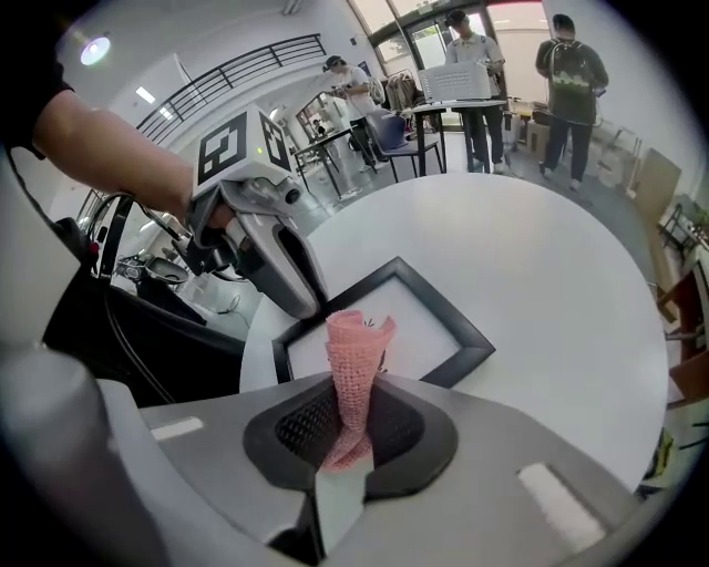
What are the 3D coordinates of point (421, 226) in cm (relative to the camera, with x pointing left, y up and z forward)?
(-8.4, 7.7, 19.5)

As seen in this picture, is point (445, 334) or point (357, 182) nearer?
point (445, 334)

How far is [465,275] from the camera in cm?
13.7

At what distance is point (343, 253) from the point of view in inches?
8.77

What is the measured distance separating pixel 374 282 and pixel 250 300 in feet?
5.631

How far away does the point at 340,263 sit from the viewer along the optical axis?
21.5 cm

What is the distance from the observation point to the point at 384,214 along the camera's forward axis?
0.237m

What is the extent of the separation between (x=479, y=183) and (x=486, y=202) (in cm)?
5.5

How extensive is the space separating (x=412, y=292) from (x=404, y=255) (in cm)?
5.7

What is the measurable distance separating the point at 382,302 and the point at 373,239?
10.1cm

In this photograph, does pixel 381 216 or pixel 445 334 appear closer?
pixel 445 334

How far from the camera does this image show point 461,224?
0.173 m

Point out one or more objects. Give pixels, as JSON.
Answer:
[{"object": "rolled cloth", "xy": [358, 364]}]

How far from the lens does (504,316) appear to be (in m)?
0.104

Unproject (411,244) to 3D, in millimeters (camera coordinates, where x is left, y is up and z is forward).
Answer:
(-66, 50, 185)

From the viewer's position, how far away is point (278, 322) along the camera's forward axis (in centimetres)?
18.7

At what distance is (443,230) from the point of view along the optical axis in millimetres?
178
